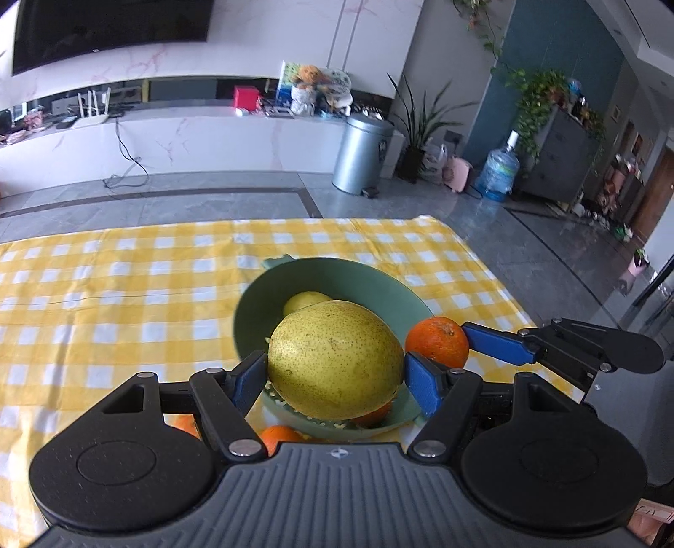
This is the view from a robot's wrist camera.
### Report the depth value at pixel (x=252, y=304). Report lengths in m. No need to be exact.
0.29 m

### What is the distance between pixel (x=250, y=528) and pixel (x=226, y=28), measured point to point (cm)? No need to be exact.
186 cm

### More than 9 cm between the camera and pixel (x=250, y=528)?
no

